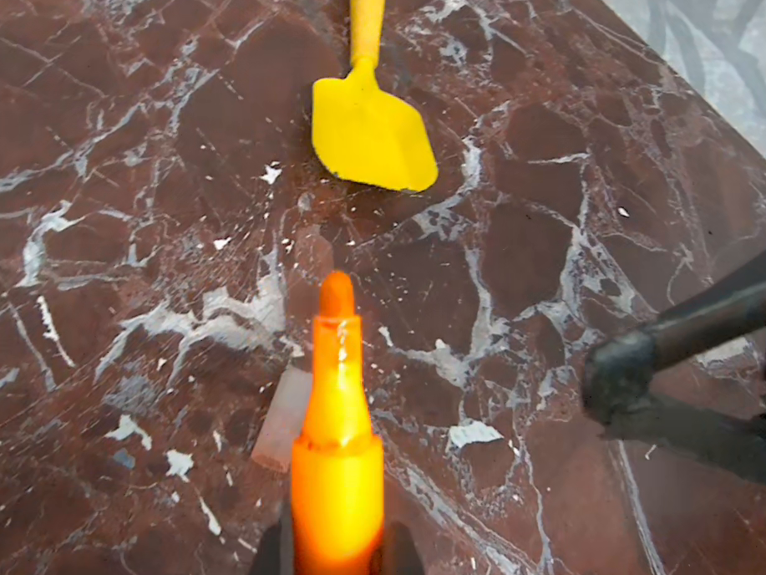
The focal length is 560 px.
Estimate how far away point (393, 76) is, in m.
0.373
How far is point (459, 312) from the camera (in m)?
0.296
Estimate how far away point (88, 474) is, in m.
0.206
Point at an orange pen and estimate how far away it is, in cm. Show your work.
Position in the image: (336, 478)
Opposite edges: (291, 506), (383, 506)
Size in pixels = 383 − 291 = 92 px
Real size ≈ 1.4 cm
Distance = focal length × real size / size in pixels = 560 × 1.4 / 92 = 8.5 cm
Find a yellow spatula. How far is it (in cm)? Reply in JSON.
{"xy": [369, 133], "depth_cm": 32.7}
